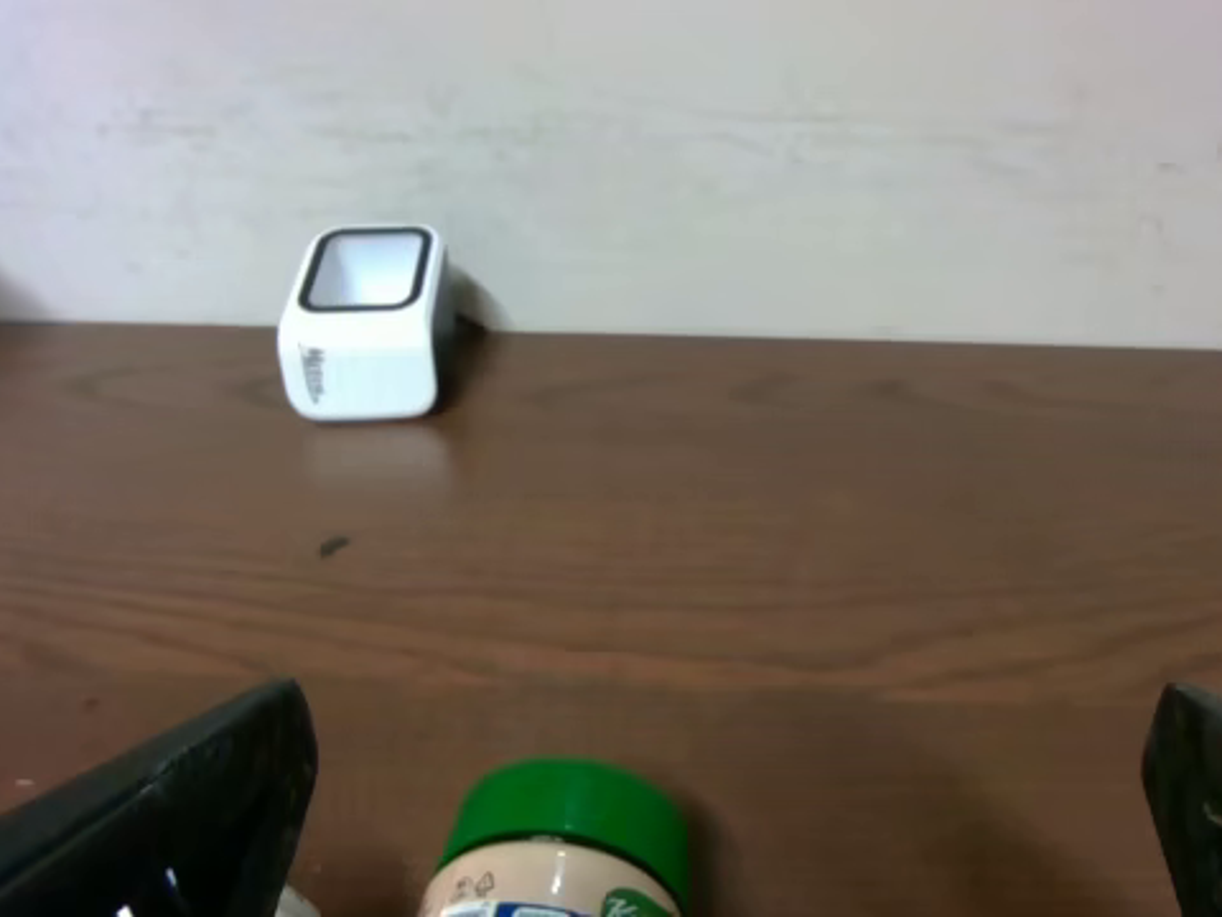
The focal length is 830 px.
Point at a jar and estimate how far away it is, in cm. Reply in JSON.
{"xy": [566, 849], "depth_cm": 19.3}
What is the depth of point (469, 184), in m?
0.570
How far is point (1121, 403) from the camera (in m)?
0.536
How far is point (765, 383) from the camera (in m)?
0.557
